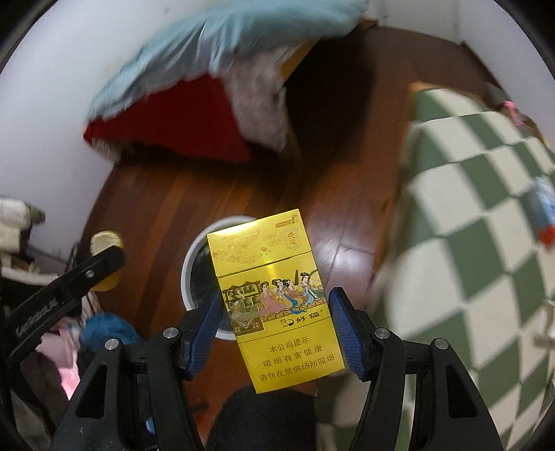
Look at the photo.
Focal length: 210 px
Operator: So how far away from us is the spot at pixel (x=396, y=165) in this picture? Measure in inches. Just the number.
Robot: 25.9
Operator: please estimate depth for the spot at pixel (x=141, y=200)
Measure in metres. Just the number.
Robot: 1.052
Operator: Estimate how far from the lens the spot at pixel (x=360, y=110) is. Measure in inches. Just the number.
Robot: 31.1
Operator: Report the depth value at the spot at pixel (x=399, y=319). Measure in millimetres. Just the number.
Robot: 162
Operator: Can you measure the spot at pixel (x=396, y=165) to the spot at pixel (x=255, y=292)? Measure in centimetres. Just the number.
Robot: 75.4
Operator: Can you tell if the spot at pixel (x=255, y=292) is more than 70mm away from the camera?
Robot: yes
